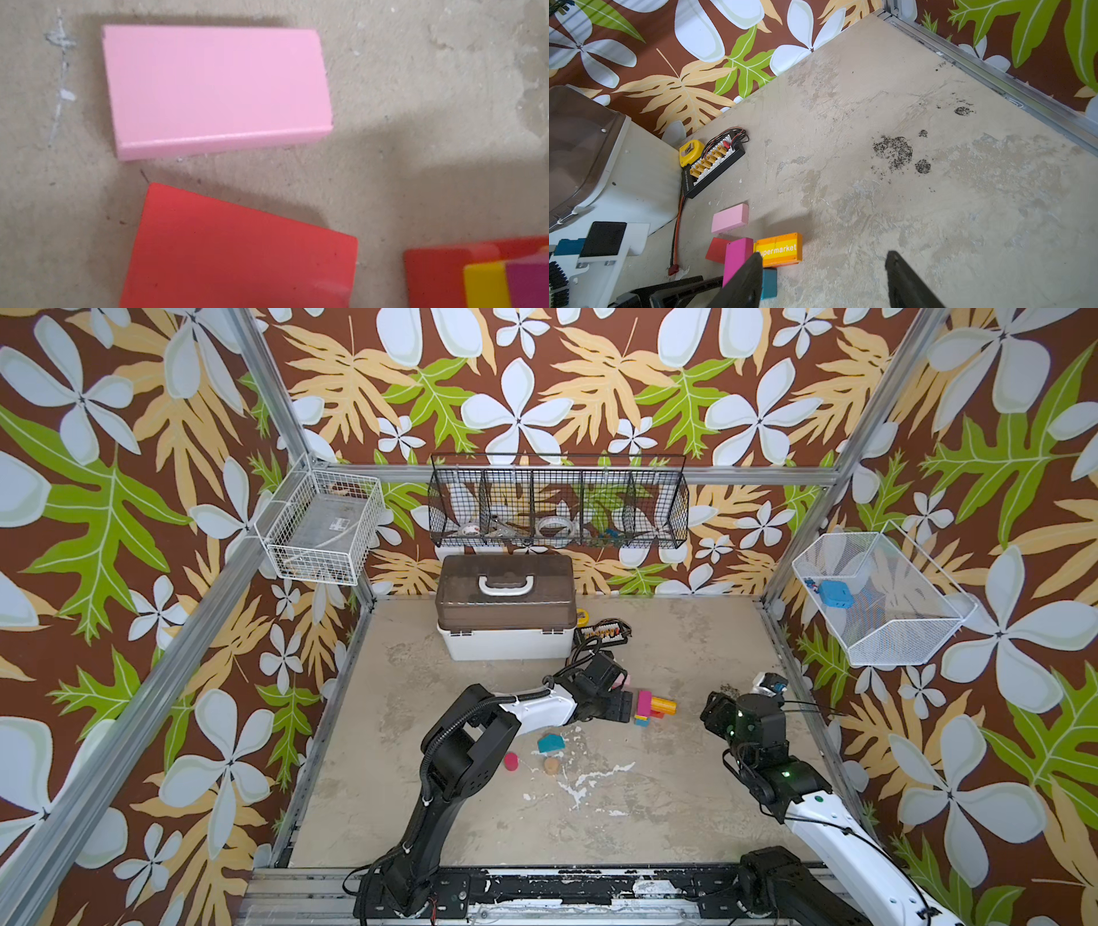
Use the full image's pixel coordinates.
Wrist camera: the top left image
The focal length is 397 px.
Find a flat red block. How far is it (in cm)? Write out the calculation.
Pixel: (237, 265)
Endpoints: (133, 246), (349, 299)
Span in pixels = sqrt((349 - 133)**2 + (299 - 246)**2) = 222 px
Physical span ~ 5.9 cm
Distance = focal length * physical span / span in pixels = 397 * 5.9 / 222 = 10.6 cm
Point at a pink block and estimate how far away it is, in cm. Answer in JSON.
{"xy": [216, 89], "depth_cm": 10.5}
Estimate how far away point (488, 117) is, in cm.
15.7
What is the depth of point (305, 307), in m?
0.107
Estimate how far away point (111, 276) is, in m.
0.105
